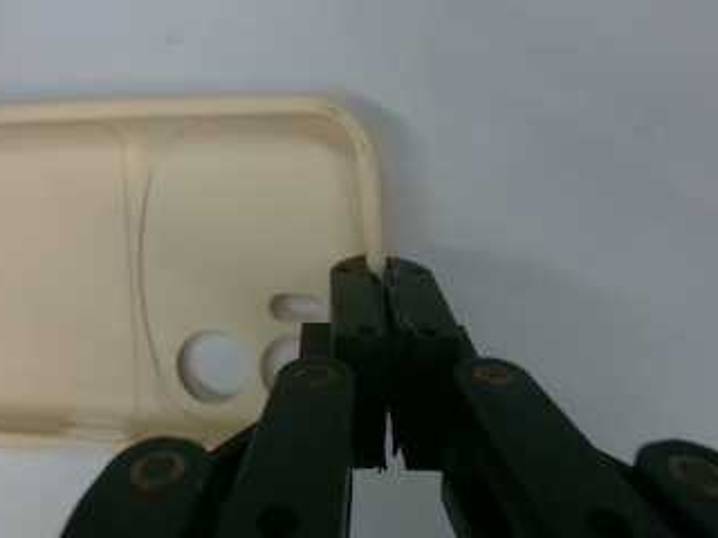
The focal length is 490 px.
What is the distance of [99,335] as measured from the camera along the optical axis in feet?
0.346

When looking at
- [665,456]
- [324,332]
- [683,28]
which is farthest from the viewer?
[683,28]

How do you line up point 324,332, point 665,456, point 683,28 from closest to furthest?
1. point 665,456
2. point 324,332
3. point 683,28

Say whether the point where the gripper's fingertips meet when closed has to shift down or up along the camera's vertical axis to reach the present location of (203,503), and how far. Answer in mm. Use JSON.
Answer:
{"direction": "down", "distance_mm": 19}

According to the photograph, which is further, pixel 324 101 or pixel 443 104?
pixel 443 104

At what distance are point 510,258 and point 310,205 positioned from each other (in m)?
0.048

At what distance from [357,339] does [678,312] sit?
82 millimetres

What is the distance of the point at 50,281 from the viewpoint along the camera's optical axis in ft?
0.322

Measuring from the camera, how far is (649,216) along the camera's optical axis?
10.9 centimetres

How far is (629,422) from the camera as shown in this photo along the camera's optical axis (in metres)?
0.115

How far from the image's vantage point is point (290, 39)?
0.353 feet

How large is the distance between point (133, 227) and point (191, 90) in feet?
0.119

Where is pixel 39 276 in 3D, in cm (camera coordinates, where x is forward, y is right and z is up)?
(9.9, -6.7, -0.2)

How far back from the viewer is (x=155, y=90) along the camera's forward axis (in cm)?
11.0

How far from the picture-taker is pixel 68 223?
9.6 centimetres

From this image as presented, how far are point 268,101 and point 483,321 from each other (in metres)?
0.067

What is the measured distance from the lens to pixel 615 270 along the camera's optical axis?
0.363 ft

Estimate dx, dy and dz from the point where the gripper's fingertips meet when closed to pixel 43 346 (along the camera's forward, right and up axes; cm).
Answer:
(0.5, -8.2, -1.3)

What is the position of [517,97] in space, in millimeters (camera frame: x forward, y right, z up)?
(107, 34, 37)

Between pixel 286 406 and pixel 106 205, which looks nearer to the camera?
pixel 286 406

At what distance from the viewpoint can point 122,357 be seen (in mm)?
103

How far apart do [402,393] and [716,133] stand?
0.090 meters

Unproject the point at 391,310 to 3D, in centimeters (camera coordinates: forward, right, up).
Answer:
(8.2, 0.5, -0.7)

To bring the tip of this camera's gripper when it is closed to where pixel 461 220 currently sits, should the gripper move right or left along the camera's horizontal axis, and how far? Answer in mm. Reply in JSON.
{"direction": "right", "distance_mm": 19}

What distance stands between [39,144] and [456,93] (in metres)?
0.087

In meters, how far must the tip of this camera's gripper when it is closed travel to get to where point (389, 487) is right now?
0.047

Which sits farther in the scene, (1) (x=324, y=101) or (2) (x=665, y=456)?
(1) (x=324, y=101)
